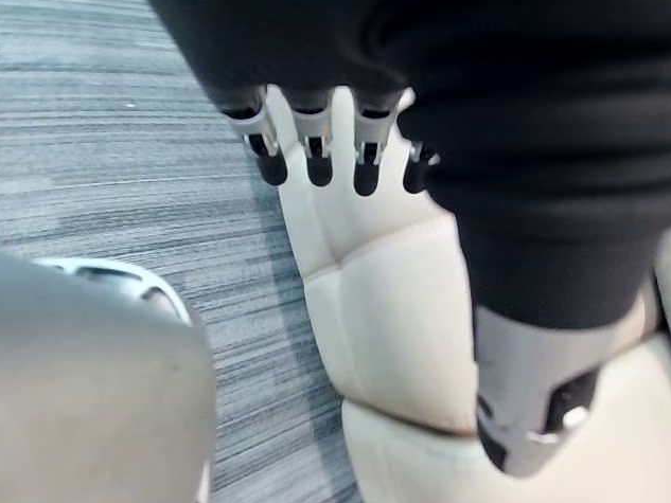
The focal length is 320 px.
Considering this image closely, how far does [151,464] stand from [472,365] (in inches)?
9.25

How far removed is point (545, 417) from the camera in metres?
0.07

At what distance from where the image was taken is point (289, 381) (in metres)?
0.56

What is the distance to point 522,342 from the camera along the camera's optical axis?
0.06 meters

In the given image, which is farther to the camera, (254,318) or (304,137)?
(254,318)

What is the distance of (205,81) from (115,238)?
0.54m

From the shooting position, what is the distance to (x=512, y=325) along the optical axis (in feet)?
0.20

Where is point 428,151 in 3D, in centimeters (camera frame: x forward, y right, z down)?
(14.8, 4.3, -4.6)

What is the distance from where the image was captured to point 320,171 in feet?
0.59

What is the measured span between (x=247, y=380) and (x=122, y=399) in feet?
1.50

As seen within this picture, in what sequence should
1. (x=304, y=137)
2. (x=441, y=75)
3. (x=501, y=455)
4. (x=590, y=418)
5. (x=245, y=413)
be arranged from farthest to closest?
1. (x=245, y=413)
2. (x=590, y=418)
3. (x=304, y=137)
4. (x=501, y=455)
5. (x=441, y=75)

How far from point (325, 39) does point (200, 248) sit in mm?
551

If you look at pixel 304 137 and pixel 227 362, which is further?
pixel 227 362

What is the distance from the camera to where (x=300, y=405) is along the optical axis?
56.0cm

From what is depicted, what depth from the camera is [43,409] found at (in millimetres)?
93

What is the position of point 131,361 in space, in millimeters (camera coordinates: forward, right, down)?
(123, -77, 42)

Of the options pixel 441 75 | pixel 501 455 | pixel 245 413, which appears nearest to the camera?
pixel 441 75

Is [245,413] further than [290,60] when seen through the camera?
Yes

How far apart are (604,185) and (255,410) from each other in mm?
584

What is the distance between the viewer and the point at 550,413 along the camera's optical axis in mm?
67

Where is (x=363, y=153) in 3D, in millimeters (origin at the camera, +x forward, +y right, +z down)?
(149, 13, -45)

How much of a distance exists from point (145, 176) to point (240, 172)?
0.15 metres

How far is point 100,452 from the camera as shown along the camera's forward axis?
106mm
